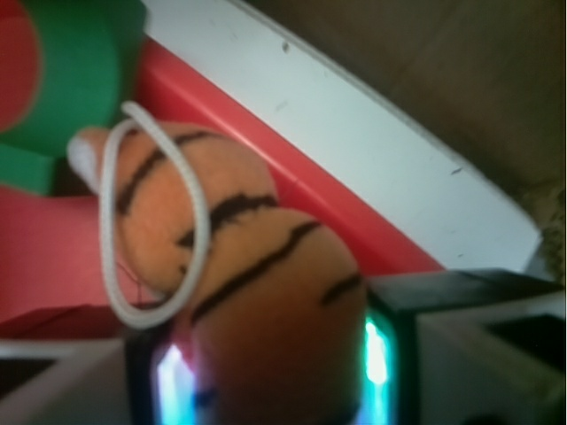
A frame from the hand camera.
How far into the scene is the surface at (146, 39), counting from the camera? Measure in mm. Around 89mm.
whats closer to the camera the surface at (125, 57) or the surface at (246, 23) The surface at (125, 57).
From where this photo was taken, how far away is the surface at (314, 19)? Measure in mm. Around 117mm.
